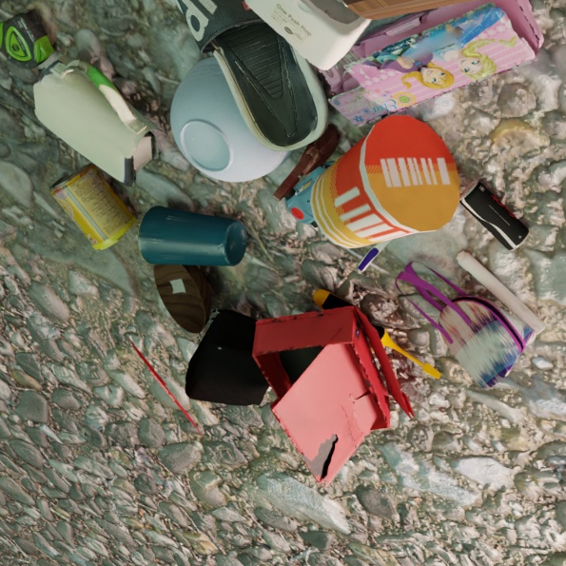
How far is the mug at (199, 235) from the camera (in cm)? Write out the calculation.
Edge pixels: (138, 235), (247, 239)
Physical size ≈ 14.1 cm
Size in the image = √((247 − 138)² + (239 − 235)²) = 109 px
Focal length ≈ 870 px
Distance = focal length × physical size ÷ size in the image = 870 × 14.1 ÷ 109 = 112.5 cm
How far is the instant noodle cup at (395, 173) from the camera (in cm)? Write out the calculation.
Edge pixels: (311, 190), (460, 190)
Physical size ≈ 15.8 cm
Size in the image = 460 − 311 = 149 px
Distance = focal length × physical size ÷ size in the image = 870 × 15.8 ÷ 149 = 92.3 cm
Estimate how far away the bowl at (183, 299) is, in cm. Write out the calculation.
Edge pixels: (163, 264), (198, 333)
Physical size ≈ 10.6 cm
Size in the image = √((198 − 163)² + (333 − 264)²) = 77 px
Distance = focal length × physical size ÷ size in the image = 870 × 10.6 ÷ 77 = 119.8 cm
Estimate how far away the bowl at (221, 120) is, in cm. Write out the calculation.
Edge pixels: (189, 70), (268, 174)
Physical size ≈ 14.8 cm
Size in the image = √((268 − 189)² + (174 − 70)²) = 131 px
Distance = focal length × physical size ÷ size in the image = 870 × 14.8 ÷ 131 = 98.3 cm
